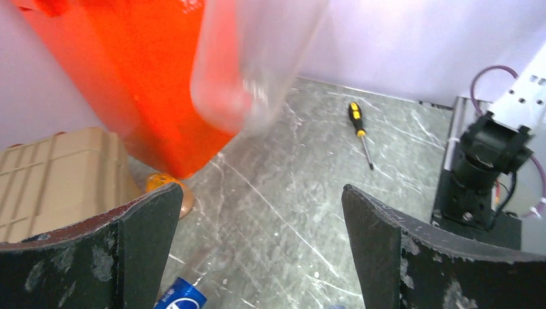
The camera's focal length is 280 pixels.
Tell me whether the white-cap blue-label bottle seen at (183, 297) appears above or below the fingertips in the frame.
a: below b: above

a

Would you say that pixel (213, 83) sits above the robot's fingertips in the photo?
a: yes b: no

a

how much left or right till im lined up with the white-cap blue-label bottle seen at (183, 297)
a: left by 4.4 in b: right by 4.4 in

a

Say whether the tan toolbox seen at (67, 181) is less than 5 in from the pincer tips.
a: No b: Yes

a

